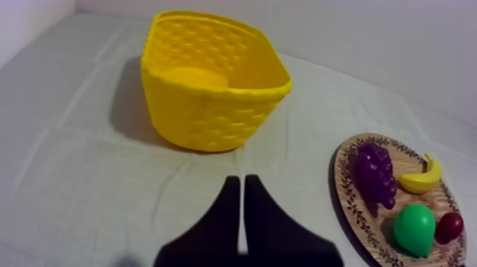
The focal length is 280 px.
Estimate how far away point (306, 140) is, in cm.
46.3
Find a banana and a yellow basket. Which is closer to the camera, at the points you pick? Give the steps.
Banana: at (418, 182), depth ≈ 41.0 cm
Yellow basket: at (206, 105), depth ≈ 30.6 cm
Compare the depths: 30.6 < 41.0
Closer to the camera: yellow basket
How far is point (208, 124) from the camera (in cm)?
33.0
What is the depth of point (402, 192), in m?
0.42
